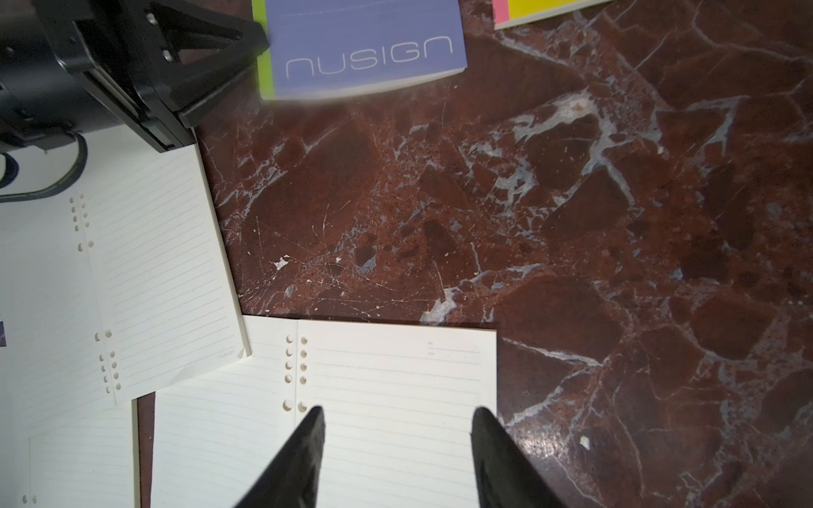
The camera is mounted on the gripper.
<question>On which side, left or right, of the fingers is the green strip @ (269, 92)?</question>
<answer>From what I can see, left.</answer>
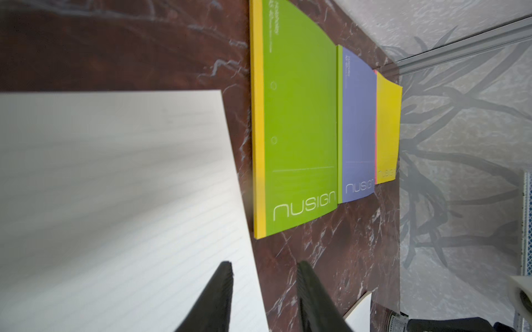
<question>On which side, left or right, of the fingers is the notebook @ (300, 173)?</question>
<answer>From what I can see, right.</answer>
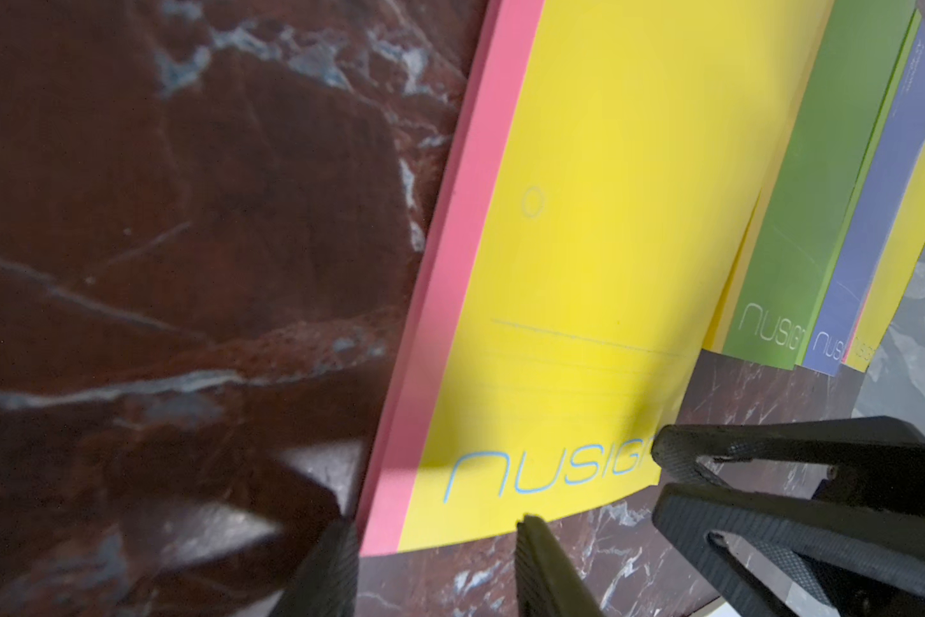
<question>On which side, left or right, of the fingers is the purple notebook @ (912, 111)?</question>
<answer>From what I can see, right.</answer>
